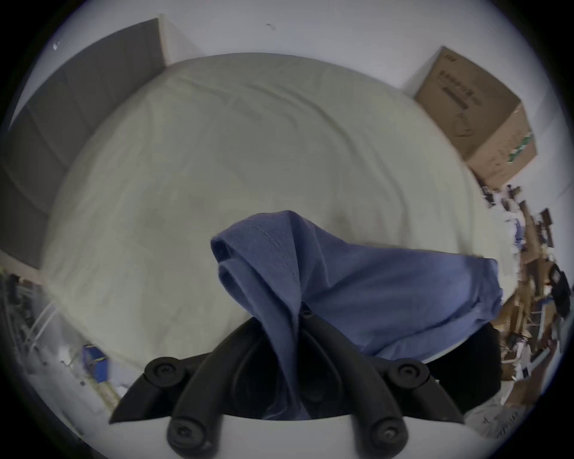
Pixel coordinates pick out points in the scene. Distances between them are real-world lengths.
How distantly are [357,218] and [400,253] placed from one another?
8.3cm

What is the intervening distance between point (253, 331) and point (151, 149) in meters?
0.342

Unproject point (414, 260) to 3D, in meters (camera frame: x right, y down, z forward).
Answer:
(0.190, 0.045, 0.206)

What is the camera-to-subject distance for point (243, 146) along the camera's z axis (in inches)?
9.51

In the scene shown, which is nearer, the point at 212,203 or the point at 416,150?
the point at 212,203

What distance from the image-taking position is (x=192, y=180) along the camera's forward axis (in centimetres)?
20.9

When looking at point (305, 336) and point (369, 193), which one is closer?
point (305, 336)

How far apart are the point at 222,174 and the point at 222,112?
17.6 cm

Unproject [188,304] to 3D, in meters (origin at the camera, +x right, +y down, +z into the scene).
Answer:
(-0.108, 0.082, 0.155)

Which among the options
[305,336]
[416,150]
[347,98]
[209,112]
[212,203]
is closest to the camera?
[305,336]

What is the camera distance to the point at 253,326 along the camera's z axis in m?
0.077

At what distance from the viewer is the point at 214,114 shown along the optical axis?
0.887ft

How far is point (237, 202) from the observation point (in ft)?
0.673

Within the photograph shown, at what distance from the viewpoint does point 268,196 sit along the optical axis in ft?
0.701

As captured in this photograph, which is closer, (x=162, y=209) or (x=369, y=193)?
(x=162, y=209)

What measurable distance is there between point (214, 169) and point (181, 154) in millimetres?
79

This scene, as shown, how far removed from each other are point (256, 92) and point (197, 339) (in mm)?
487

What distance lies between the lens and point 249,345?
0.062 m

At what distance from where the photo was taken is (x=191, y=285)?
0.163 m

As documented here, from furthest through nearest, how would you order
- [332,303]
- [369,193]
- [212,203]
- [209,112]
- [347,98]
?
[347,98], [209,112], [369,193], [212,203], [332,303]

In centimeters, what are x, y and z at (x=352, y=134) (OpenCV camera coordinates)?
(13.1, -19.3, 29.4)

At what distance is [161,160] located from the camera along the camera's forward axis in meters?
0.216

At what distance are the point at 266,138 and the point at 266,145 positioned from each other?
0.67 inches
